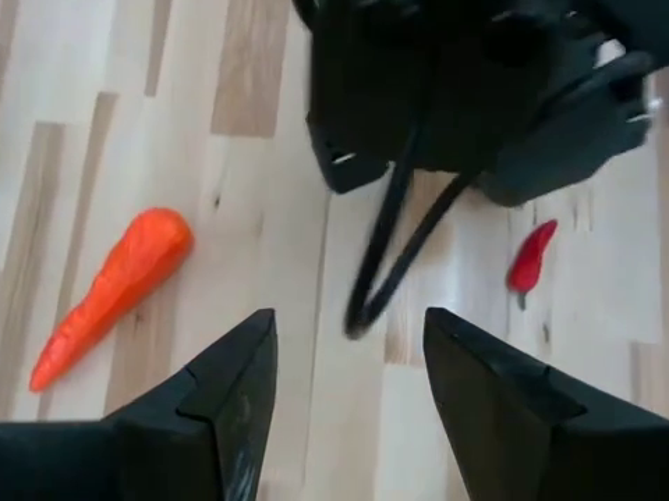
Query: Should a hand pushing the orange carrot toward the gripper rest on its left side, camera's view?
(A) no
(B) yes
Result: (B) yes
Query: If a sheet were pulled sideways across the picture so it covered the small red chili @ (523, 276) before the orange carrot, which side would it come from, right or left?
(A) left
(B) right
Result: (B) right
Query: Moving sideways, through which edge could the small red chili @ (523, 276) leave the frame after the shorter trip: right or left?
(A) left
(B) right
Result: (B) right
